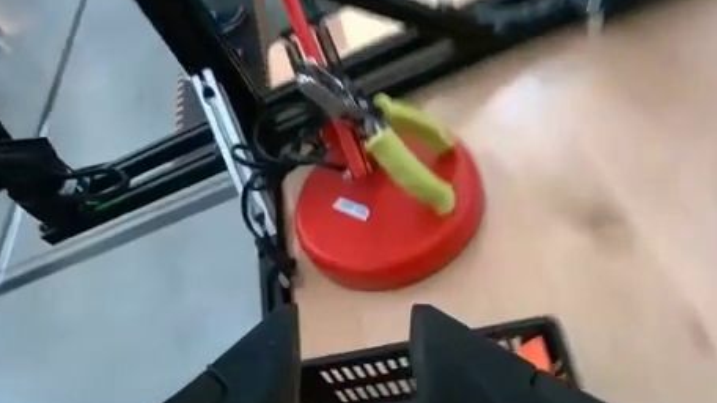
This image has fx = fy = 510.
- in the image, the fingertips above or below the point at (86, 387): Above.
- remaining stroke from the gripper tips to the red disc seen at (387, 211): 10 inches.
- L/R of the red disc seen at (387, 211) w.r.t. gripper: Right.
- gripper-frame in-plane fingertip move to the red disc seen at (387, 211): 2 inches right, then 2 inches down.
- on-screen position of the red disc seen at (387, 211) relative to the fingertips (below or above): Above.
